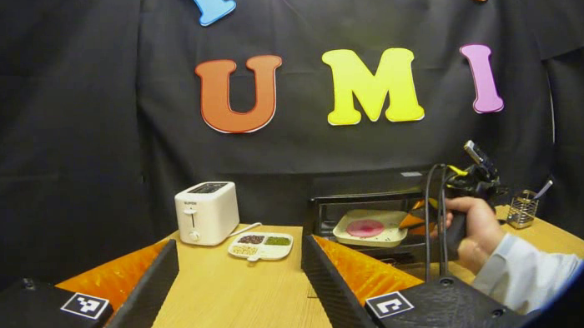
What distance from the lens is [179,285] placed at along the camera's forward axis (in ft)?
1.472

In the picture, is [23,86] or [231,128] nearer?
[23,86]

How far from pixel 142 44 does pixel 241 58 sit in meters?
0.422

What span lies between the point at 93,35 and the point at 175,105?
1.421 ft

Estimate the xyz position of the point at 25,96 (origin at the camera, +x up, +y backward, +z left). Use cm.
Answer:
(18.3, -43.4, 72.8)

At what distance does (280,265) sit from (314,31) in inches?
33.39

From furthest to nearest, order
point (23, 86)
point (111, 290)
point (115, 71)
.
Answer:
point (115, 71)
point (23, 86)
point (111, 290)

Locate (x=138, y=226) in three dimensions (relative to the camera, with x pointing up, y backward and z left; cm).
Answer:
(-29.3, -86.5, 55.8)

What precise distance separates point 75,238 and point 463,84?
4.696 feet

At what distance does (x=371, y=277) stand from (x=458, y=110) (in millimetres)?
914

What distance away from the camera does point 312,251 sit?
0.143 metres

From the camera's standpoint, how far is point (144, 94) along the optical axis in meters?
0.866

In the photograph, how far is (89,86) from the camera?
0.643 meters

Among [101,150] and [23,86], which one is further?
[101,150]

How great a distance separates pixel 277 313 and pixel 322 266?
35.4cm

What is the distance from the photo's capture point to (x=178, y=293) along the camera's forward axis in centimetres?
42.2

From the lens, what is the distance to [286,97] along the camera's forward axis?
0.863 metres

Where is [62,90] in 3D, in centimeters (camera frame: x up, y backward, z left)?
(22.9, -54.9, 68.3)

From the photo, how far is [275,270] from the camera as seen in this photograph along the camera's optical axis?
0.540m

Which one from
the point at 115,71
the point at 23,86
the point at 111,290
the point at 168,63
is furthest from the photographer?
the point at 168,63

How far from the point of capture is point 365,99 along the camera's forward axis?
2.756 ft

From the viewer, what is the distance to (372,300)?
81 millimetres

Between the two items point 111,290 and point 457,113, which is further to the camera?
point 457,113
